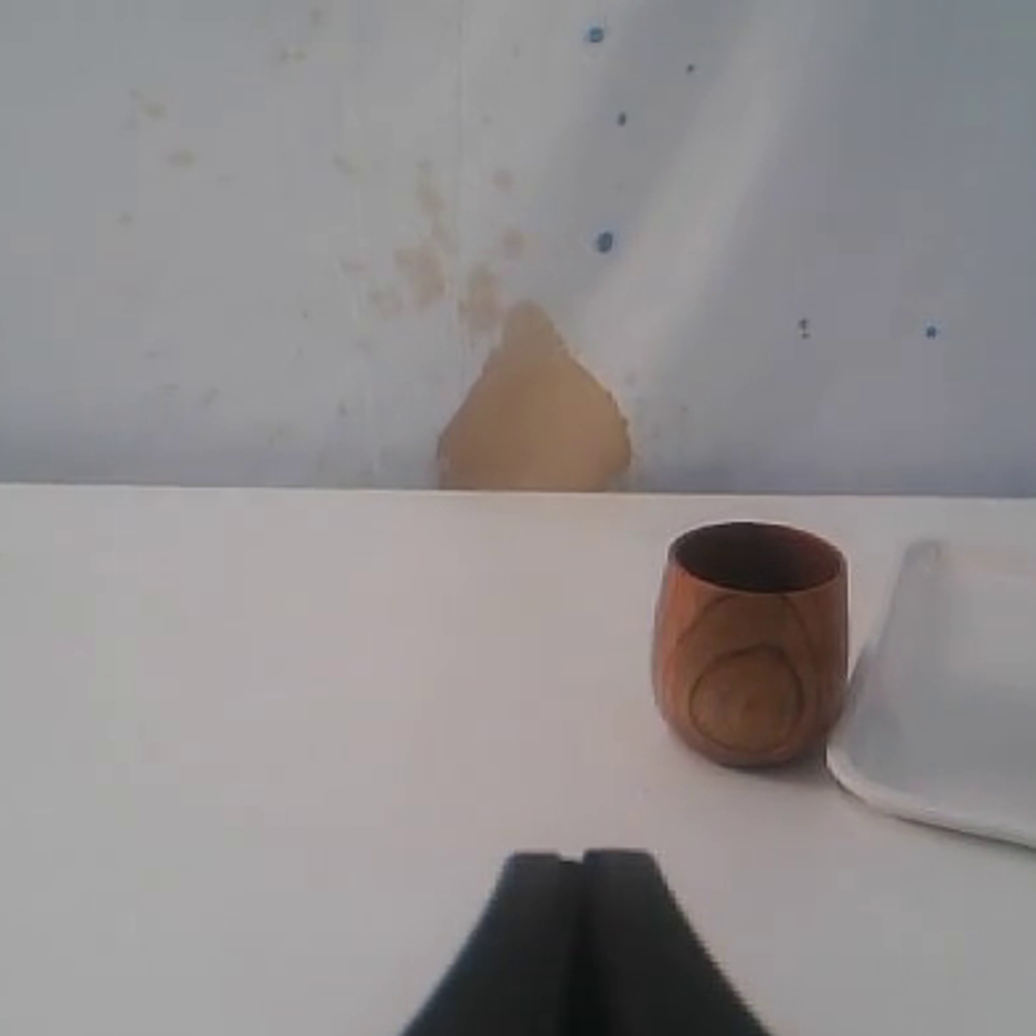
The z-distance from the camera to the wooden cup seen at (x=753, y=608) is 15.6 in.
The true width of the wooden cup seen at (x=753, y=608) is 2.4 in.
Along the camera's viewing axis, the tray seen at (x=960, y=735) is 17.3 in out.
